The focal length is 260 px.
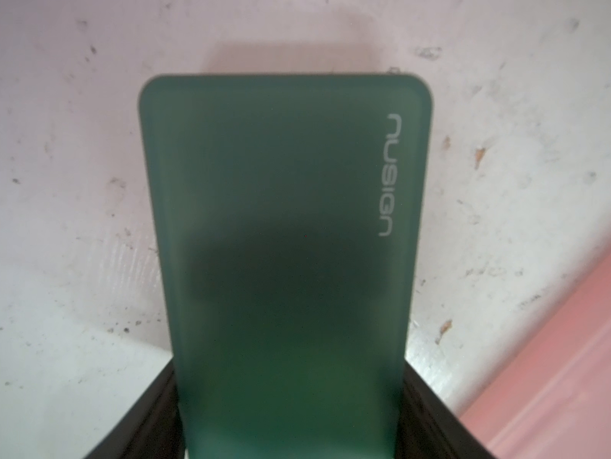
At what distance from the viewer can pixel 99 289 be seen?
0.312ft

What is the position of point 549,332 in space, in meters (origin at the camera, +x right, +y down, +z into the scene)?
(0.096, 0.038, 0.105)

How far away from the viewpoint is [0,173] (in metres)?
0.08

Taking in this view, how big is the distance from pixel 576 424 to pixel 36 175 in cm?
23.3

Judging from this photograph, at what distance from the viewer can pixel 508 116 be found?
0.278ft

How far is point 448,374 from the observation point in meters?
0.11

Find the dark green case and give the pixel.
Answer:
[284, 238]

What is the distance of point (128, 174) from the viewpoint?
0.09 m

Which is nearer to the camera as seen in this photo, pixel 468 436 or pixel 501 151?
pixel 468 436

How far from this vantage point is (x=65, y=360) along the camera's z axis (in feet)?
0.34

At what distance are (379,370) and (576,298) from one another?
0.284ft

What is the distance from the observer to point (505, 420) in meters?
0.12

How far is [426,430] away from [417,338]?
37 millimetres

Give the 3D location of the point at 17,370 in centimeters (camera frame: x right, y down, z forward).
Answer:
(-12.0, 5.5, 10.2)

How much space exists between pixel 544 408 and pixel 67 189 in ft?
0.67

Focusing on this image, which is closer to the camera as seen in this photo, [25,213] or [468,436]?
[468,436]

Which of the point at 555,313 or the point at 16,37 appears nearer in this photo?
the point at 16,37

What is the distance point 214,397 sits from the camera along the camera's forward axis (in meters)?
0.07
